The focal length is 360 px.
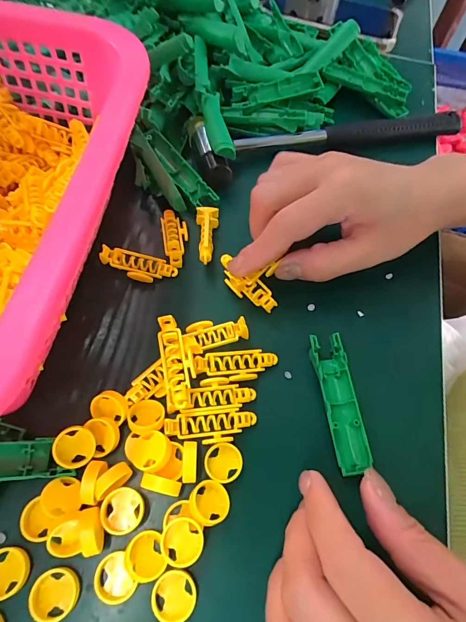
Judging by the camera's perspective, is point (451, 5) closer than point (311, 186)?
No

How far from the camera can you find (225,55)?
30.7 centimetres

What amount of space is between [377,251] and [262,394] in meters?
0.106

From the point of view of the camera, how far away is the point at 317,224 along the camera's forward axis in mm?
201

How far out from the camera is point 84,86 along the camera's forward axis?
0.784ft

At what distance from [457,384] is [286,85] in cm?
30.6

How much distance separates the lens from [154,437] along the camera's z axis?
182 mm

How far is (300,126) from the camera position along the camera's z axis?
29.5cm

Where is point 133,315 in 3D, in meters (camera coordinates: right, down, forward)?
(-0.063, 0.003, 0.230)

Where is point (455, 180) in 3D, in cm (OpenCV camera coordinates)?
(13.1, -7.7, 21.4)

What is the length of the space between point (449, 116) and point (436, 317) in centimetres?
19.8

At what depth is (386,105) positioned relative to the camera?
327 mm

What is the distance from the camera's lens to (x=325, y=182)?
0.200m

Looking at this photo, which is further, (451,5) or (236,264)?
(451,5)

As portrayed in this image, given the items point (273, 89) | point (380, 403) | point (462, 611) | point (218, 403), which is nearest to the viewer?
point (462, 611)

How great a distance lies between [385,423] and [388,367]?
3.5cm

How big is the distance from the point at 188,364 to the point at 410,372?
141mm

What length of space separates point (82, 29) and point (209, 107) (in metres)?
0.099

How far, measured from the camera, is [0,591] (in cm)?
15.9

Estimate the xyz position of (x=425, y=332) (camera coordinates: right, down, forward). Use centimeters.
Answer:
(12.4, 1.4, 23.4)

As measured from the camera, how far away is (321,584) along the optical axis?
135mm

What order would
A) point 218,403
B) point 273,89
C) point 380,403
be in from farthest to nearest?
1. point 273,89
2. point 380,403
3. point 218,403

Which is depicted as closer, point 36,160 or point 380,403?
point 380,403
